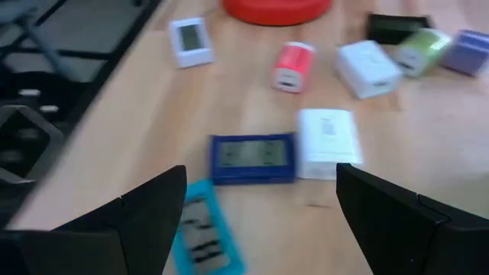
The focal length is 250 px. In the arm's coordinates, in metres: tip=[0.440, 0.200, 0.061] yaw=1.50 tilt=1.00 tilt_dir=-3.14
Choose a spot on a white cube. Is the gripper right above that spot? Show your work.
White cube: pixel (367, 69)
Going straight down, the gripper lands at: (270, 224)
Offset right in the picture: about 0.088 m
Offset up in the picture: about 0.119 m
Picture right, in the arm's axes = (cos(yaw), sin(yaw)) = (cos(1.50), sin(1.50)) = (0.071, 0.997)
Picture up, in the arm's axes = (-sin(yaw), cos(yaw)) = (-0.997, 0.071)
Move = offset right * picture right + offset up * picture up = 0.088 * (0.071, 0.997) + 0.119 * (-0.997, 0.071) = (-0.112, 0.096) m
New position = tip + move = (0.440, 0.200) + (-0.112, 0.096) = (0.328, 0.296) m
Distance to move = sqrt((-0.112)^2 + 0.096^2) = 0.148 m
Lined up (within 0.02 m)? 0.148 >= 0.02, so no
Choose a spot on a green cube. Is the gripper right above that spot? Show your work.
Green cube: pixel (422, 46)
Going straight down, the gripper lands at: (270, 224)
Offset right in the picture: about 0.140 m
Offset up in the picture: about 0.140 m
Picture right, in the arm's axes = (cos(yaw), sin(yaw)) = (cos(1.50), sin(1.50)) = (0.071, 0.997)
Picture up, in the arm's axes = (-sin(yaw), cos(yaw)) = (-0.997, 0.071)
Move = offset right * picture right + offset up * picture up = 0.140 * (0.071, 0.997) + 0.140 * (-0.997, 0.071) = (-0.130, 0.150) m
New position = tip + move = (0.440, 0.200) + (-0.130, 0.150) = (0.310, 0.350) m
Distance to move = sqrt((-0.130)^2 + 0.150^2) = 0.198 m
Lined up (within 0.02 m)? 0.198 >= 0.02, so no
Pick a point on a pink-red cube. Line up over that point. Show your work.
Pink-red cube: pixel (293, 66)
Going straight down, the gripper lands at: (270, 224)
Offset right in the picture: about 0.026 m
Offset up in the picture: about 0.118 m
Picture right, in the arm's axes = (cos(yaw), sin(yaw)) = (cos(1.50), sin(1.50)) = (0.071, 0.997)
Picture up, in the arm's axes = (-sin(yaw), cos(yaw)) = (-0.997, 0.071)
Move = offset right * picture right + offset up * picture up = 0.026 * (0.071, 0.997) + 0.118 * (-0.997, 0.071) = (-0.116, 0.034) m
New position = tip + move = (0.440, 0.200) + (-0.116, 0.034) = (0.324, 0.234) m
Distance to move = sqrt((-0.116)^2 + 0.034^2) = 0.121 m
Lined up before moving (within 0.02 m)? 0.121 >= 0.02, so no
